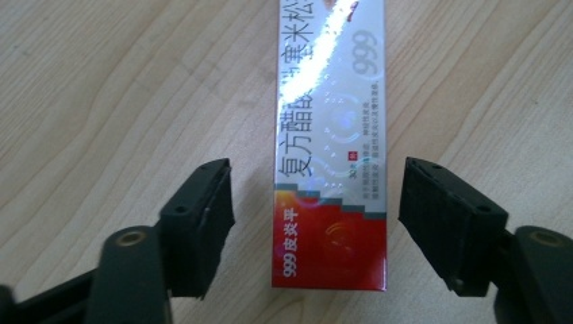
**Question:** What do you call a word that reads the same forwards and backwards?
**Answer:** A palindrome

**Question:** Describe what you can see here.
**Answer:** A shiny, narrow package printed with Chinese characters and the number 999 sits on a pale wood-patterned surface, with a black gripper finger on either side of it.

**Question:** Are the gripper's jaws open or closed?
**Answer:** The gripper is open, with a wide gap between its two black jaws.

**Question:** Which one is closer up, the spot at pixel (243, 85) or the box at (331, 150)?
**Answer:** the box at (331, 150)

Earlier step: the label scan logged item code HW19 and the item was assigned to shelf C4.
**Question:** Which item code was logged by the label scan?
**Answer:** HW19

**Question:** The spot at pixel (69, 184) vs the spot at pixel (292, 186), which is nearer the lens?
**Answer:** the spot at pixel (292, 186)

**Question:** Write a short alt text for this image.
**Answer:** A red and white carton with Chinese writing lies on a wood-grain surface between two black gripper jaws.

